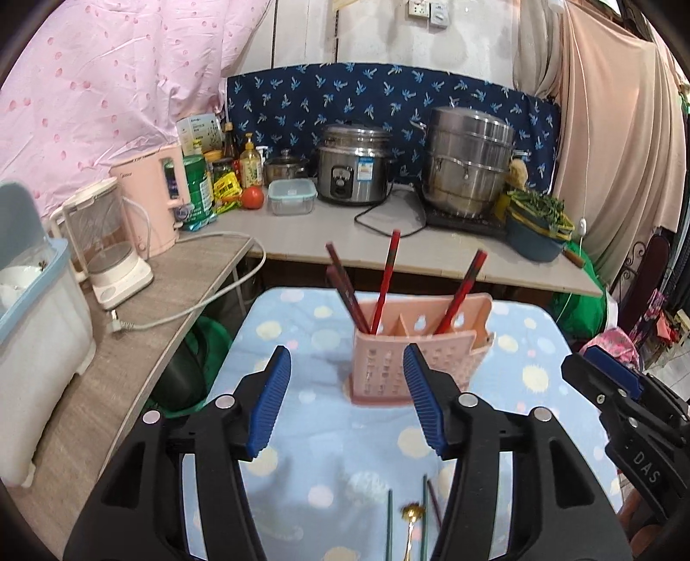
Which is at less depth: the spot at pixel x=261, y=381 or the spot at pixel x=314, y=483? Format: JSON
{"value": "spot at pixel x=261, y=381"}
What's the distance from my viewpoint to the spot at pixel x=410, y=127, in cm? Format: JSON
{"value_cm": 90.5}
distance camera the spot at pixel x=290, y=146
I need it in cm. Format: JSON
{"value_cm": 103.7}
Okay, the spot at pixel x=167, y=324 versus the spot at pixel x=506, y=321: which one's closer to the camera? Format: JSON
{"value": "spot at pixel x=167, y=324"}
